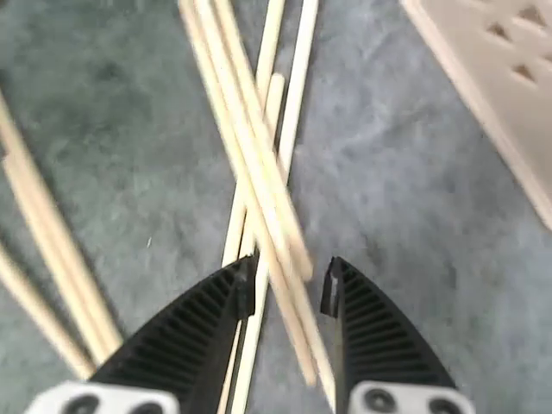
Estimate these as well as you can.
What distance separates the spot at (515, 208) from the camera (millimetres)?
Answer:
173 mm
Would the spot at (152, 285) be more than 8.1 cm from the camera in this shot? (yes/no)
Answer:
yes
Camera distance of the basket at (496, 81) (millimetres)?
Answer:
147 mm
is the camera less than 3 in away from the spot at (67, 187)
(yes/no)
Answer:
no
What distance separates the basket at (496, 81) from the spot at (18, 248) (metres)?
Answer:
0.20 m
